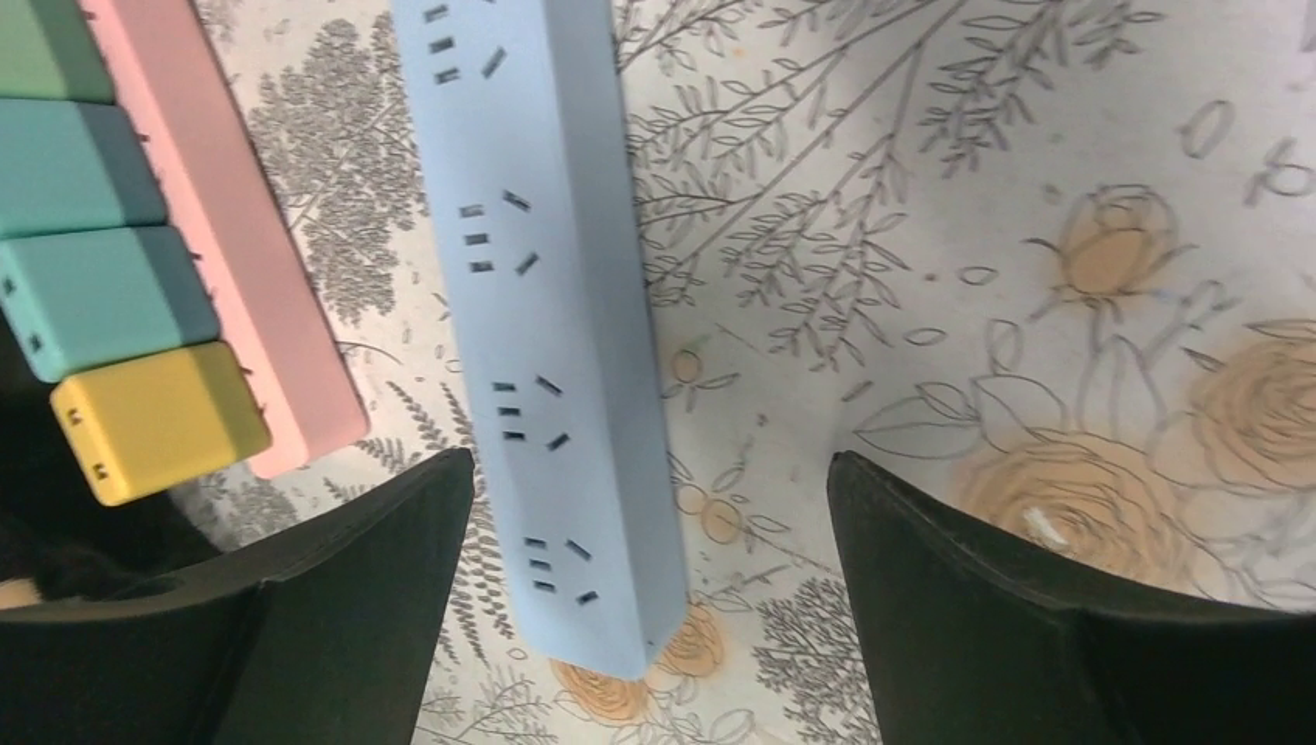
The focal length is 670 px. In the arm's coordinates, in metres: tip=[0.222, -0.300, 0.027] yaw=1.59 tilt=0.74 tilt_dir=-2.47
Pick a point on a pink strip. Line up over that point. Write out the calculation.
Pink strip: pixel (171, 86)
Where the gripper would land: (700, 428)
Gap right in the picture ≈ -0.189 m
Gap up in the picture ≈ 0.089 m
Picture right, in the arm's axes = (cos(yaw), sin(yaw)) = (cos(1.59), sin(1.59)) = (-0.019, 1.000)
Picture up, in the arm's axes = (-sin(yaw), cos(yaw)) = (-1.000, -0.019)
Move = gap right × picture right + gap up × picture up = -0.189 × (-0.019, 1.000) + 0.089 × (-1.000, -0.019) = (-0.085, -0.191) m
New position = tip + move = (0.222, -0.300) + (-0.085, -0.191) = (0.137, -0.491) m
Distance to move = √((-0.085)² + (-0.191)²) = 0.209 m
Already lined up (within 0.02 m)? 0.209 ≥ 0.02, so no
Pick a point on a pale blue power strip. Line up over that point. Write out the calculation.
Pale blue power strip: pixel (514, 89)
Where the gripper would land: (700, 428)
Gap right in the picture ≈ -0.030 m
Gap up in the picture ≈ 0.079 m
Picture right, in the arm's axes = (cos(yaw), sin(yaw)) = (cos(1.59), sin(1.59)) = (-0.019, 1.000)
Picture up, in the arm's axes = (-sin(yaw), cos(yaw)) = (-1.000, -0.019)
Move = gap right × picture right + gap up × picture up = -0.030 × (-0.019, 1.000) + 0.079 × (-1.000, -0.019) = (-0.078, -0.032) m
New position = tip + move = (0.222, -0.300) + (-0.078, -0.032) = (0.144, -0.332) m
Distance to move = √((-0.078)² + (-0.032)²) = 0.084 m
Already lined up (within 0.02 m)? 0.084 ≥ 0.02, so no
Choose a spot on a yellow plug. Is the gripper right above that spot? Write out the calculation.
Yellow plug: pixel (162, 422)
Where the gripper would land: (700, 428)
Gap right in the picture ≈ -0.160 m
Gap up in the picture ≈ -0.013 m
Picture right, in the arm's axes = (cos(yaw), sin(yaw)) = (cos(1.59), sin(1.59)) = (-0.019, 1.000)
Picture up, in the arm's axes = (-sin(yaw), cos(yaw)) = (-1.000, -0.019)
Move = gap right × picture right + gap up × picture up = -0.160 × (-0.019, 1.000) + (-0.013) × (-1.000, -0.019) = (0.016, -0.160) m
New position = tip + move = (0.222, -0.300) + (0.016, -0.160) = (0.238, -0.460) m
Distance to move = √(0.016² + (-0.160)²) = 0.161 m
Lined up (within 0.02 m)? 0.161 ≥ 0.02, so no
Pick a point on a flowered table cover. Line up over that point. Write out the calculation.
Flowered table cover: pixel (975, 193)
Where the gripper would land: (700, 428)
Gap right in the picture ≈ 0.057 m
Gap up in the picture ≈ 0.059 m
Picture right, in the arm's axes = (cos(yaw), sin(yaw)) = (cos(1.59), sin(1.59)) = (-0.019, 1.000)
Picture up, in the arm's axes = (-sin(yaw), cos(yaw)) = (-1.000, -0.019)
Move = gap right × picture right + gap up × picture up = 0.057 × (-0.019, 1.000) + 0.059 × (-1.000, -0.019) = (-0.060, 0.056) m
New position = tip + move = (0.222, -0.300) + (-0.060, 0.056) = (0.162, -0.244) m
Distance to move = √((-0.060)² + 0.056²) = 0.082 m
Already lined up (within 0.02 m)? 0.082 ≥ 0.02, so no
